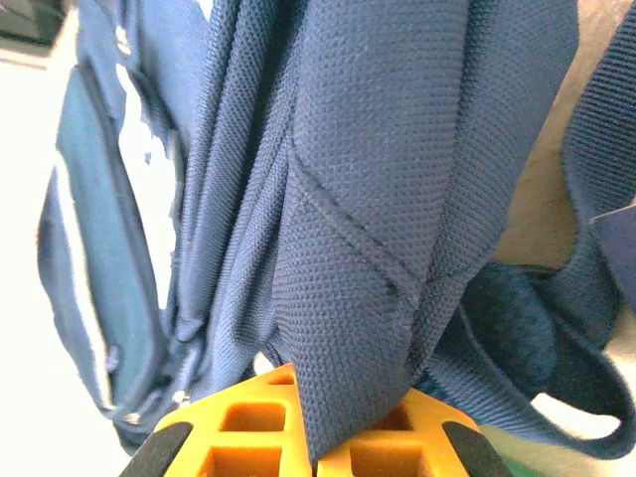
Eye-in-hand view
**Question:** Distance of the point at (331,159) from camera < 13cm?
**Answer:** Yep

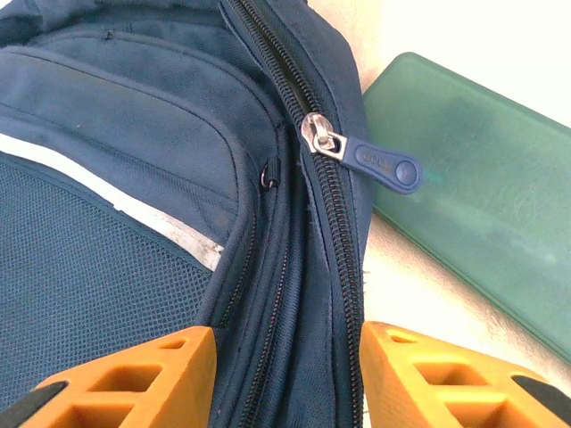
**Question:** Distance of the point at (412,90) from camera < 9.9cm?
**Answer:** Nope

